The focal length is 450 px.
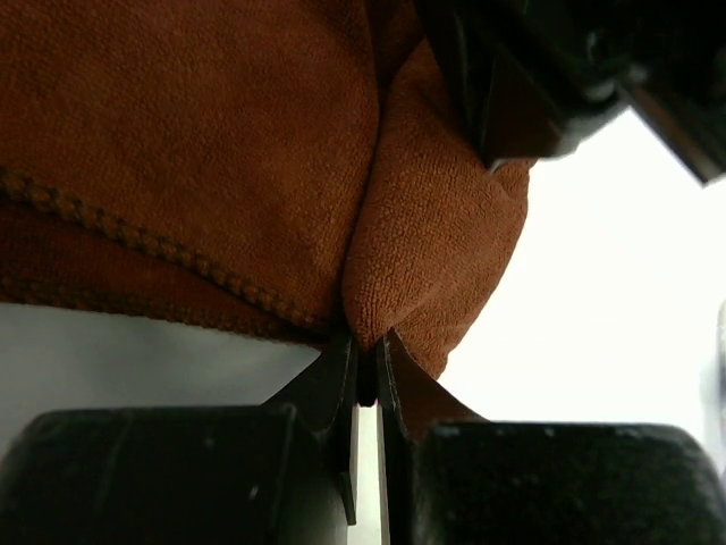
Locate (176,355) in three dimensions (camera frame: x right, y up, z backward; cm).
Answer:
(-5.5, -2.2, -12.5)

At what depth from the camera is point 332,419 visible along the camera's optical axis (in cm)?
7.2

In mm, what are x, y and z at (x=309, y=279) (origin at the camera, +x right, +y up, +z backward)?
(-18, 0, -129)

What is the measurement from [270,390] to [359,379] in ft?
0.112

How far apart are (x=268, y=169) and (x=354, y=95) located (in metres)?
0.036

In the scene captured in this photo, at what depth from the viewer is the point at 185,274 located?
0.377 feet

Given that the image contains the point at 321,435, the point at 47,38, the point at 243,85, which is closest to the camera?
the point at 321,435

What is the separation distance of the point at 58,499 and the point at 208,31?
0.106m

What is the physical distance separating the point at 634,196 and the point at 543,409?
14.5 centimetres

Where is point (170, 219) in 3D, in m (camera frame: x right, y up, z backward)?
(-0.049, 0.015, -0.109)

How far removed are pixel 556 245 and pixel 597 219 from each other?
0.139 feet

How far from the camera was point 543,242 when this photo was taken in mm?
226

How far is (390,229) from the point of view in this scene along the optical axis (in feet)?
0.427

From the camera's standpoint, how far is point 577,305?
25.6cm

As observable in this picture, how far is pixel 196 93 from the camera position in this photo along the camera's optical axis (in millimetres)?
105

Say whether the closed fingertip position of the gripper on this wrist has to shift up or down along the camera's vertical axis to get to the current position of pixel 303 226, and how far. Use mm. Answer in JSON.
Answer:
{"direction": "up", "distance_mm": 33}

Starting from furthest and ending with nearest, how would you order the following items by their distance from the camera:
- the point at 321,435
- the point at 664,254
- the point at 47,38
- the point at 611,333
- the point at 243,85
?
1. the point at 664,254
2. the point at 611,333
3. the point at 243,85
4. the point at 47,38
5. the point at 321,435

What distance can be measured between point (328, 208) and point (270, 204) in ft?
0.056

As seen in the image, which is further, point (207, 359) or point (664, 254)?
point (664, 254)

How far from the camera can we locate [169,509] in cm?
3.0

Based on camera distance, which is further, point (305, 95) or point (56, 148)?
point (305, 95)

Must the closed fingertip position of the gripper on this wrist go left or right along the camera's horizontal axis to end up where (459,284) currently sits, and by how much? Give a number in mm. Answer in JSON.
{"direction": "right", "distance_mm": 31}

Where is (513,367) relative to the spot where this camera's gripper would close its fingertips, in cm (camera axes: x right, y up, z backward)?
(7.3, -2.7, -7.8)

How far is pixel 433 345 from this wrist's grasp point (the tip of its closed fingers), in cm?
2.3

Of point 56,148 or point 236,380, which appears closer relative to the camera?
point 56,148

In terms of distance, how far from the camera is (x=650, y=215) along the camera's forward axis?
0.972 ft

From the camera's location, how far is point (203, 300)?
0.120 m
